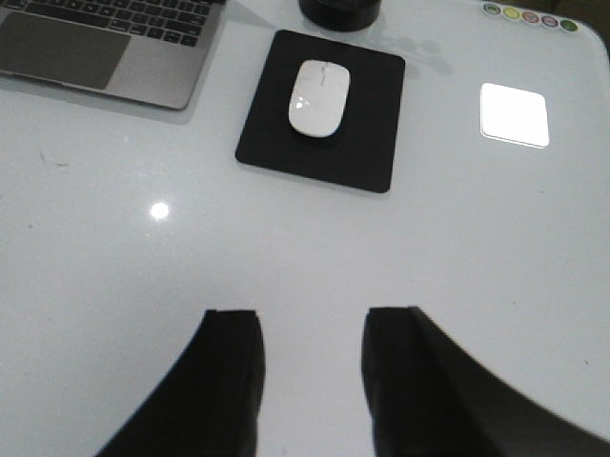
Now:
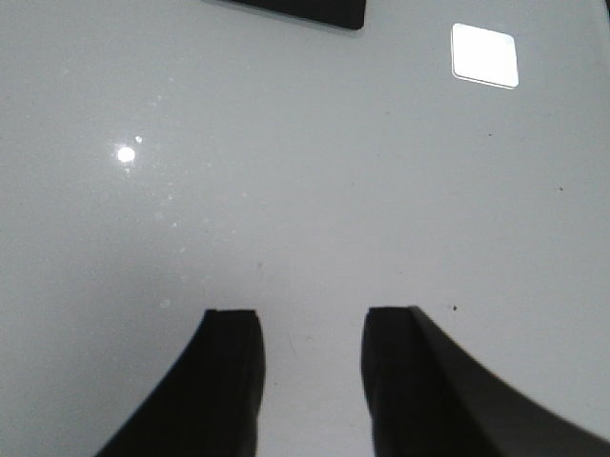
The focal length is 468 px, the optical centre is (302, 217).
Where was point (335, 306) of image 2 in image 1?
out of view
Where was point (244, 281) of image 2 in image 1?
out of view
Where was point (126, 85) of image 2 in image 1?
[167, 260]
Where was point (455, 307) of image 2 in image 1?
out of view
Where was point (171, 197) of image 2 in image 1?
hidden
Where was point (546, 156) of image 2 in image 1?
[573, 327]
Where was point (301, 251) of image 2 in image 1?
[327, 442]
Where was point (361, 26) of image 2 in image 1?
[388, 188]
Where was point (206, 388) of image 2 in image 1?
on the gripper
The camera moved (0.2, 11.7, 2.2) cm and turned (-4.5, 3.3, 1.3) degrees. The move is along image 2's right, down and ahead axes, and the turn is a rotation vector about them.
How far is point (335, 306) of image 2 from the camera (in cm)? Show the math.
Match in image 1: out of view, so can't triangulate
Depth ~ 34.1 cm
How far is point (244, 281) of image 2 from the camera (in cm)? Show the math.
Match in image 1: out of view, so can't triangulate
Depth ~ 33.7 cm
